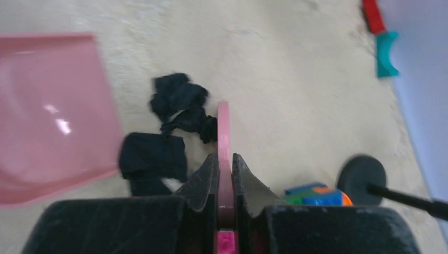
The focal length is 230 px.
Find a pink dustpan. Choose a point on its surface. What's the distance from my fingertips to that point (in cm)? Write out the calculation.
Where the fingertips would meet: at (225, 170), depth ≈ 14.8 cm
Pink dustpan: at (61, 133), depth ≈ 23.1 cm
Ahead = object depth - fingertip depth = 23.1 - 14.8 = 8.3 cm
Right of the fingertips ≈ -16.8 cm
Down from the fingertips ≈ -2.3 cm
Total distance = √(ahead² + right² + down²) = √(8.3² + (-16.8)² + (-2.3)²) = 18.9 cm
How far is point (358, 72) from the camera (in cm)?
38.7
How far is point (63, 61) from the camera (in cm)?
22.9
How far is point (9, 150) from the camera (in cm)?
21.6
